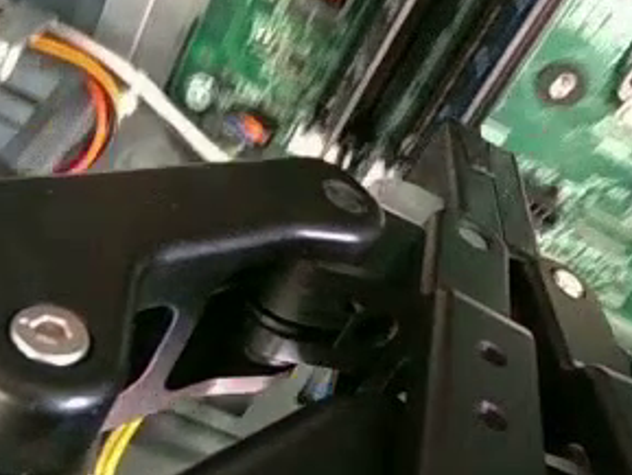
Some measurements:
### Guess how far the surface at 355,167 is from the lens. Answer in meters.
around 0.204 m

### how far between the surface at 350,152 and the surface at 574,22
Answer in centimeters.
around 5.8 cm

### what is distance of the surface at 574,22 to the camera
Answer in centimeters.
around 19.0 cm

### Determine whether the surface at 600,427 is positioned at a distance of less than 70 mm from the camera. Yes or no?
no

